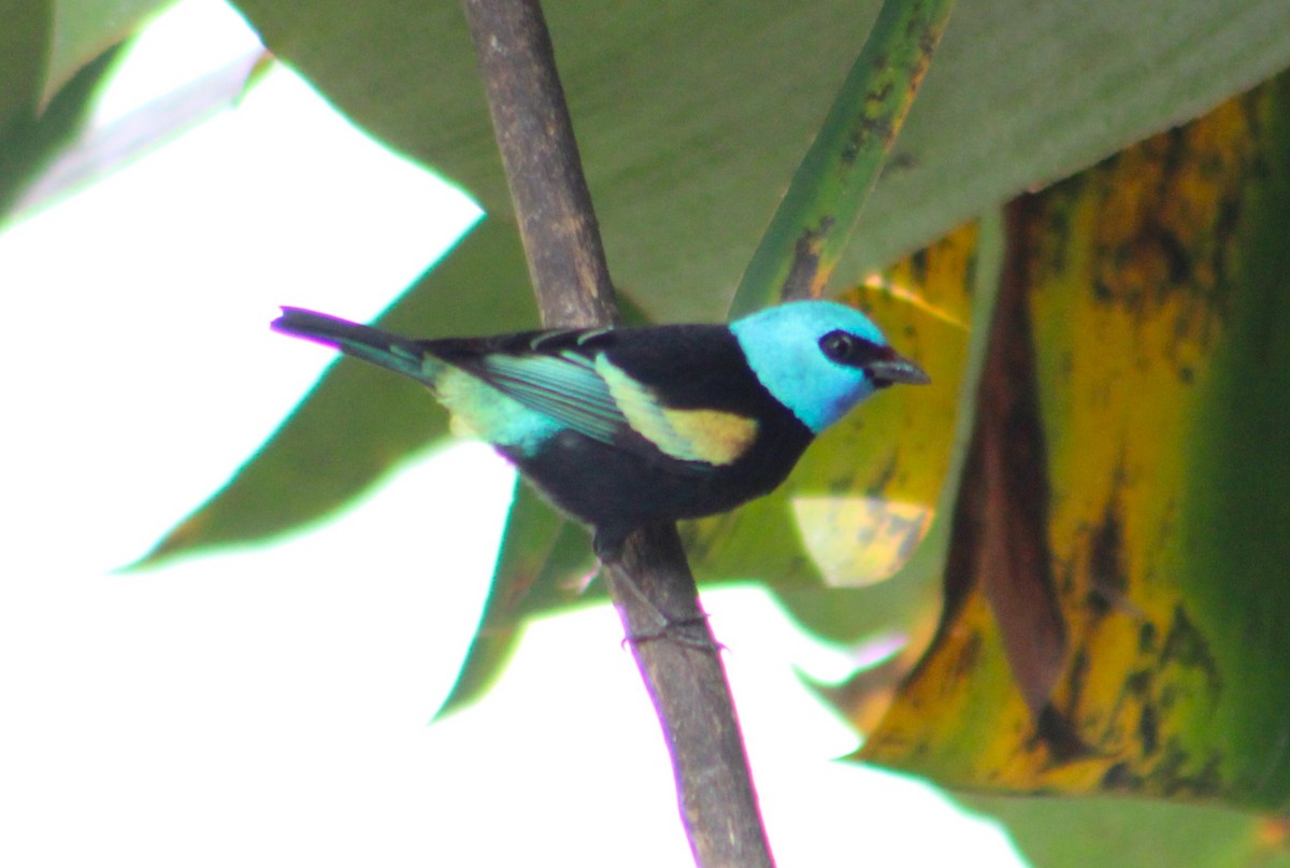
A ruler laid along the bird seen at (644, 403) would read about 12.5 cm.
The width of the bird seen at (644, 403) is 4.5 cm.
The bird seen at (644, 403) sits 36.7 cm from the camera.
